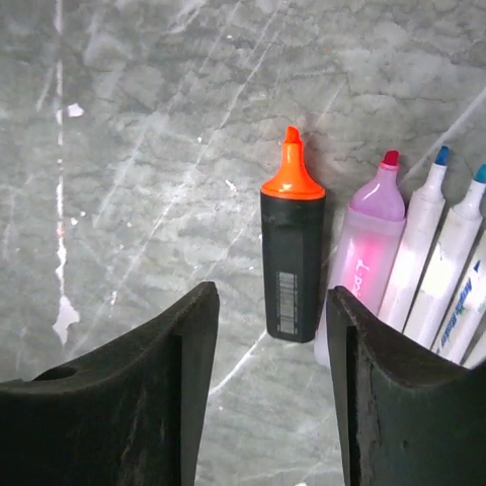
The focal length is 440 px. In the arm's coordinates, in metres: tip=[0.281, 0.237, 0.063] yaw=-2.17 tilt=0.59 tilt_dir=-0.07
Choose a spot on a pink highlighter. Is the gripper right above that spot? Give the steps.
Pink highlighter: pixel (372, 228)
Going straight down, the gripper lands at: (306, 252)
Gap right in the picture ≈ 0.026 m
Gap up in the picture ≈ 0.013 m
Picture right, in the arm's axes = (cos(yaw), sin(yaw)) = (cos(-2.17), sin(-2.17)) = (-0.564, -0.826)
Picture up, in the arm's axes = (-sin(yaw), cos(yaw)) = (0.826, -0.564)
Move = gap right · picture right + gap up · picture up = 0.026 · (-0.564, -0.826) + 0.013 · (0.826, -0.564) = (-0.004, -0.029) m
Target = tip + move = (0.281, 0.237) + (-0.004, -0.029) = (0.277, 0.208) m
Distance to move = √((-0.004)² + (-0.029)²) = 0.029 m
Lined up (within 0.02 m)? 0.029 ≥ 0.02, so no
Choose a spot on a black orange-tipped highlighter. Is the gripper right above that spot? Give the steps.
Black orange-tipped highlighter: pixel (292, 192)
Going straight down, the gripper lands at: (306, 252)
Gap right in the picture ≈ -0.007 m
Gap up in the picture ≈ 0.026 m
Picture right, in the arm's axes = (cos(yaw), sin(yaw)) = (cos(-2.17), sin(-2.17)) = (-0.564, -0.826)
Picture up, in the arm's axes = (-sin(yaw), cos(yaw)) = (0.826, -0.564)
Move = gap right · picture right + gap up · picture up = -0.007 · (-0.564, -0.826) + 0.026 · (0.826, -0.564) = (0.025, -0.009) m
Target = tip + move = (0.281, 0.237) + (0.025, -0.009) = (0.306, 0.228) m
Distance to move = √(0.025² + (-0.009)²) = 0.027 m
Lined up (within 0.02 m)? 0.027 ≥ 0.02, so no
